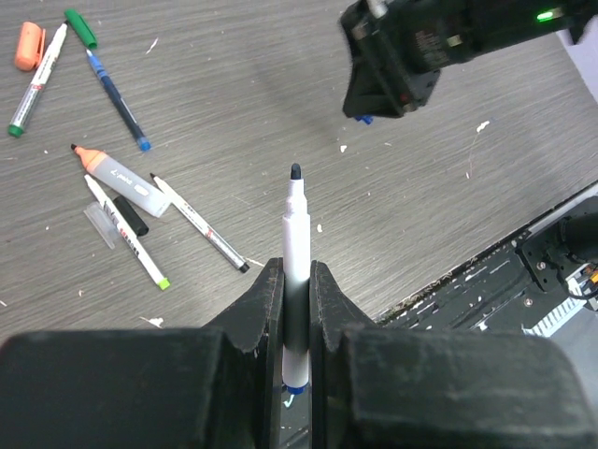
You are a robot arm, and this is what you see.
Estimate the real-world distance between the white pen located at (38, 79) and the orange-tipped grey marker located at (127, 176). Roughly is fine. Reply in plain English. I get 125mm.
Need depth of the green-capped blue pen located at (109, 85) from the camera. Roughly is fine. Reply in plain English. Roughly 362mm.
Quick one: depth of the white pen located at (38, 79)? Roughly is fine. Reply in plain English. The camera is 341mm from the white pen located at (38, 79).
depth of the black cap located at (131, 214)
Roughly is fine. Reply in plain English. Looks like 340mm.
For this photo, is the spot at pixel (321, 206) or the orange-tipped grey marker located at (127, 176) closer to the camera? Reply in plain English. Pretty sure it's the orange-tipped grey marker located at (127, 176).
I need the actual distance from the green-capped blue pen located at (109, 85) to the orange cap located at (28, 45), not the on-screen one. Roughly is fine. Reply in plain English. About 72mm, straight-line.
